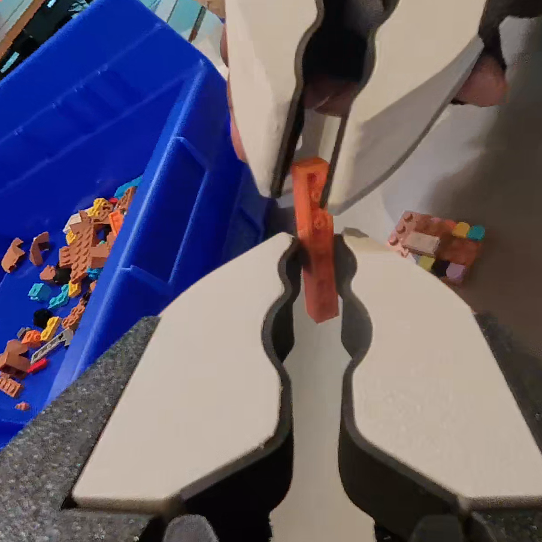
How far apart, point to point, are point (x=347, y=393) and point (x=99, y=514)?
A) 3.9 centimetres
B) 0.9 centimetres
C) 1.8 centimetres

A

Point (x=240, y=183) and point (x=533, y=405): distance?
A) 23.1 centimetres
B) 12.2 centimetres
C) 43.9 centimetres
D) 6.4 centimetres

A

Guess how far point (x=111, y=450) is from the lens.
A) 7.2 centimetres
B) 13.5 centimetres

A

